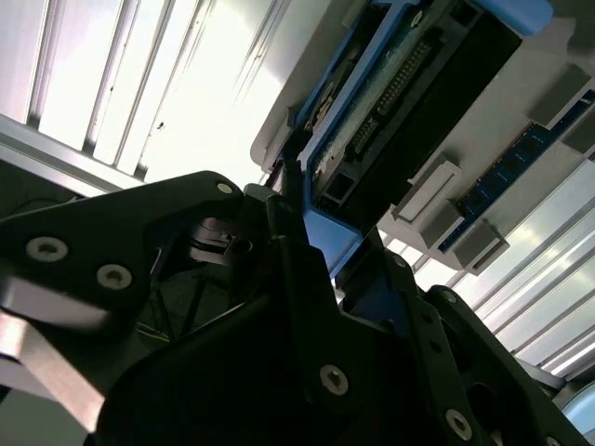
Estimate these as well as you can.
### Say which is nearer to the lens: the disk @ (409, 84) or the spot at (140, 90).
the disk @ (409, 84)

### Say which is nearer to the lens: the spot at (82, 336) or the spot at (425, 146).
the spot at (82, 336)

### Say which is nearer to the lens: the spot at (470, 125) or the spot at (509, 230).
the spot at (470, 125)

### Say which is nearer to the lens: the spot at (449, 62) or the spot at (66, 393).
the spot at (66, 393)

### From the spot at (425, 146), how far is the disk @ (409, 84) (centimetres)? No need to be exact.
2 cm

